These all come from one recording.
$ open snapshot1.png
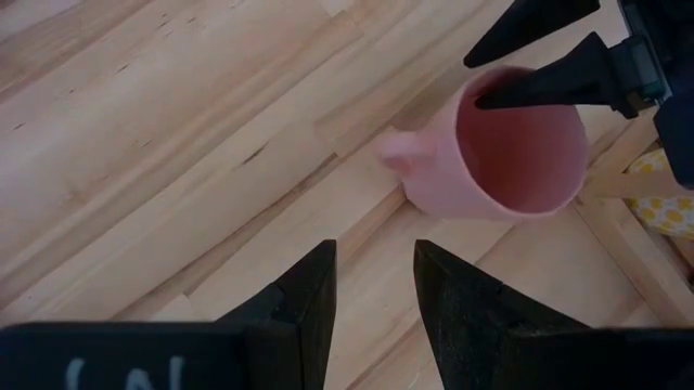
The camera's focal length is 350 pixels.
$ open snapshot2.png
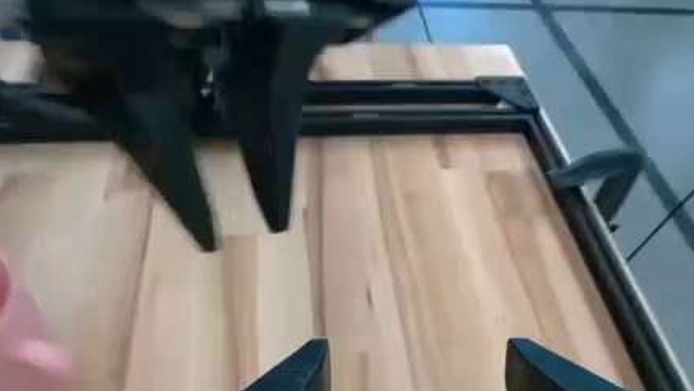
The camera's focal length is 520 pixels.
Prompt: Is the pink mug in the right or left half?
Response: Left.

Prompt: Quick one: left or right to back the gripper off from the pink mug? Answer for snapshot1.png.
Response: Left.

